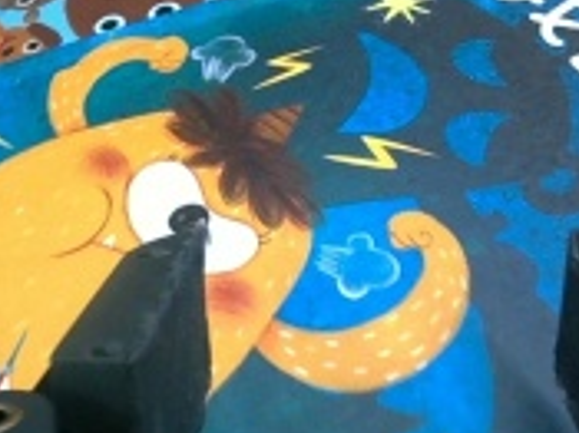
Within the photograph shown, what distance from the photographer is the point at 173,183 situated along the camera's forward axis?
0.16 m

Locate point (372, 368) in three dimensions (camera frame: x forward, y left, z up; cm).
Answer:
(12.3, -1.4, -2.6)

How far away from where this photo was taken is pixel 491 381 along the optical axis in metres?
0.12

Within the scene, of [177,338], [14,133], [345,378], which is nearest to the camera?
[177,338]

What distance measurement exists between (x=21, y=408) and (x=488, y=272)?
0.297 feet

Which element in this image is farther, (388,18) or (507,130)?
(388,18)

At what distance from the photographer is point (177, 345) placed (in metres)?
0.08

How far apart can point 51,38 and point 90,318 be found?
0.513 ft

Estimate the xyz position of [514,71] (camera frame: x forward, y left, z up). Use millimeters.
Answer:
(164, -52, 33)

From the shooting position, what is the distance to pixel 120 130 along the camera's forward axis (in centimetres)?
16.9

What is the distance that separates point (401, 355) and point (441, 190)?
39mm

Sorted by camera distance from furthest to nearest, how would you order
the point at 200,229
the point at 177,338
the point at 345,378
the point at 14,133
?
the point at 14,133
the point at 200,229
the point at 345,378
the point at 177,338

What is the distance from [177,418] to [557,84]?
0.12 metres

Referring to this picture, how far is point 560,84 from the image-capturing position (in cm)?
16.0

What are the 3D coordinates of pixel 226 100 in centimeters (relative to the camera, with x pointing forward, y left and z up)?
(17.1, 1.4, 2.7)

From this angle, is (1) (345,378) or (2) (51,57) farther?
(2) (51,57)

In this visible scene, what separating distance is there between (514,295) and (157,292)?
0.243ft

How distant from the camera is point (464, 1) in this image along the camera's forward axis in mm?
183

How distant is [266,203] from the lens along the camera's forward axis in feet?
0.49

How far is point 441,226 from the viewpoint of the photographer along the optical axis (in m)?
0.14

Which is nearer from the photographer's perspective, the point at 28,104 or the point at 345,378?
the point at 345,378

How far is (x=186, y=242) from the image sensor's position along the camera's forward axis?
0.09 metres

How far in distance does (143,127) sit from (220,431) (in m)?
0.08
